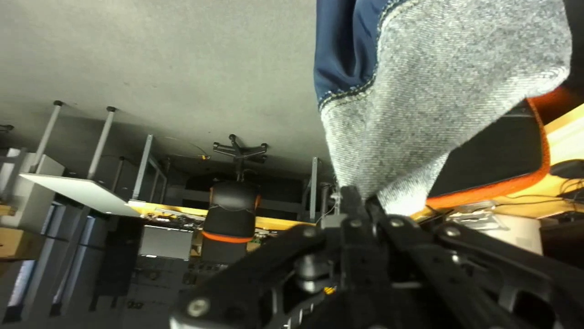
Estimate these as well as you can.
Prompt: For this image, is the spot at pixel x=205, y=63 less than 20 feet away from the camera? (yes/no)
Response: yes

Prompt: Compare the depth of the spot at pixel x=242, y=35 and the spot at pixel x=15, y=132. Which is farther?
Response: the spot at pixel x=15, y=132

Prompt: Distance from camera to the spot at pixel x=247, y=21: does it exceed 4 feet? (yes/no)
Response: yes

